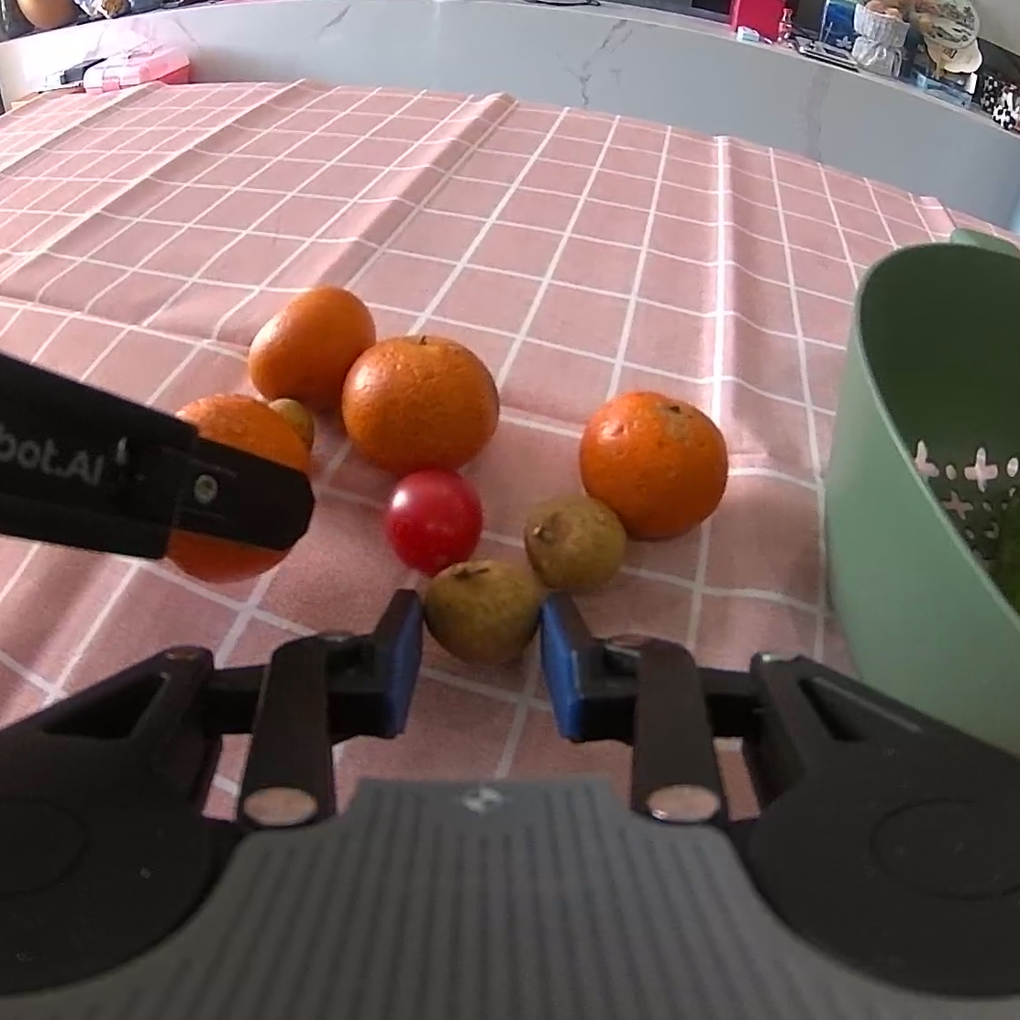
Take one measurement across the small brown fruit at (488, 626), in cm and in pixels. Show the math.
Real size ≈ 2.3 cm
Endpoints: (476, 560), (496, 665)
Size in the image = √((496 − 476)² + (665 − 560)²) = 107 px
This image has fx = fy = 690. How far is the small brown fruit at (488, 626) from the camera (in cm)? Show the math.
Distance from the camera = focal length × real size / size in the image = 690 × 2.3 / 107 = 14.8 cm
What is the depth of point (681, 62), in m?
1.357
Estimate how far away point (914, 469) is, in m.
0.106
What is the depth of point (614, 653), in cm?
10.4
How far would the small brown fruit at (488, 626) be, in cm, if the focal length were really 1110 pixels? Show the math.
Distance from the camera = focal length × real size / size in the image = 1110 × 2.3 / 107 = 23.9 cm
